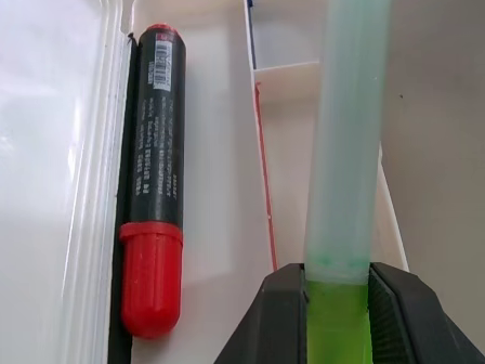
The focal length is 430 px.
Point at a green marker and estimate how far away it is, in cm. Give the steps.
Position in the image: (354, 54)
Edges: (309, 205), (374, 208)
Span in pixels = √((374 − 309)² + (208 − 205)²) = 65 px
Real span ≈ 1.5 cm
Depth = focal length × real span / span in pixels = 430 × 1.5 / 65 = 9.9 cm
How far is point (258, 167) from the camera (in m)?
0.16
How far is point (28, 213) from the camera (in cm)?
11.6
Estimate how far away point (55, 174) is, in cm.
12.8
